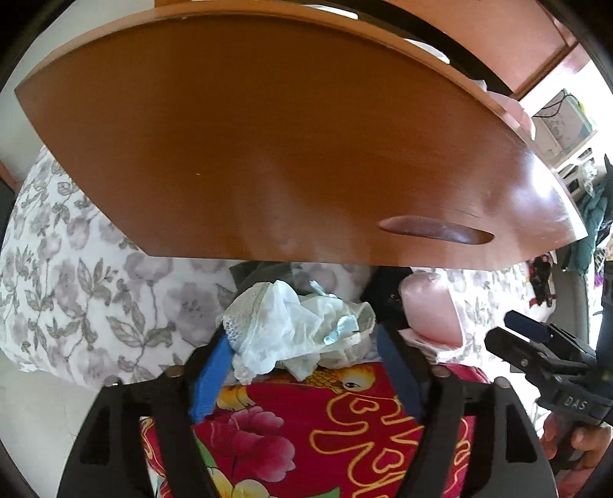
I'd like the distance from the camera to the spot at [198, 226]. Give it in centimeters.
10.4 cm.
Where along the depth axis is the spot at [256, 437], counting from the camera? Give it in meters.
0.113 m.
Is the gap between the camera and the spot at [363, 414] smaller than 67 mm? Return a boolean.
False
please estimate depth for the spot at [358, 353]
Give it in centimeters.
22.4 cm.
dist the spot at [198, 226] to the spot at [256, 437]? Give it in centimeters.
12.7 cm.
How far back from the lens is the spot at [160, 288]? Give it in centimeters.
24.1 cm.
